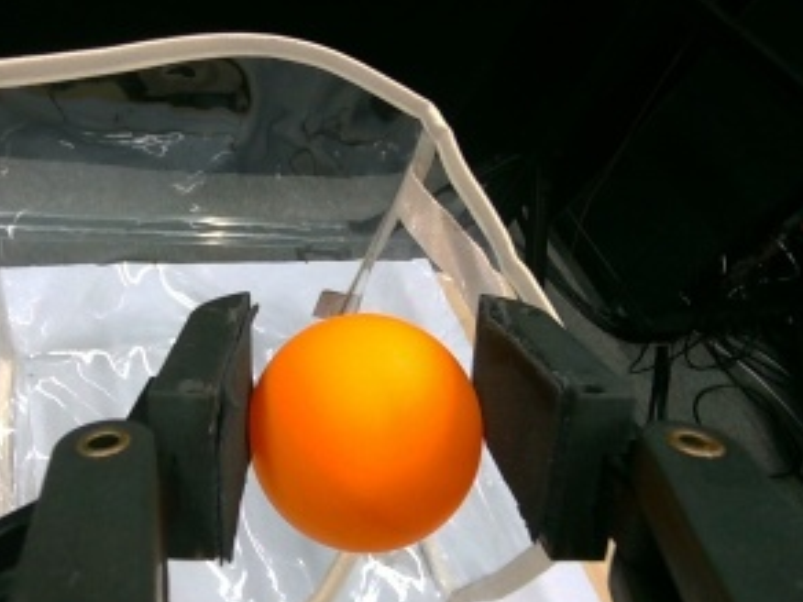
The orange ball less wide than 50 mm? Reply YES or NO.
YES

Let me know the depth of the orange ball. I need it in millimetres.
86 mm from the camera.

